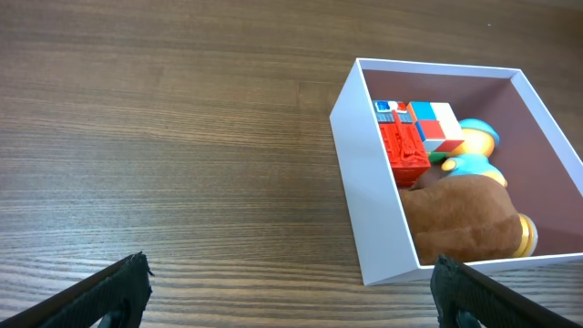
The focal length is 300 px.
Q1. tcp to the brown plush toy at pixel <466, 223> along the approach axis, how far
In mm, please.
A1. 125 millimetres

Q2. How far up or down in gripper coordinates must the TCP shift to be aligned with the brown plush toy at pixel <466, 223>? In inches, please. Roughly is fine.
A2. 3 inches down

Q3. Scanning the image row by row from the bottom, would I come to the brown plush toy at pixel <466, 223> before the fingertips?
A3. no

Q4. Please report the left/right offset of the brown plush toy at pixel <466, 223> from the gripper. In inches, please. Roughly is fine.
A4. 6 inches to the right

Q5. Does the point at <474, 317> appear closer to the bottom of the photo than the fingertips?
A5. yes

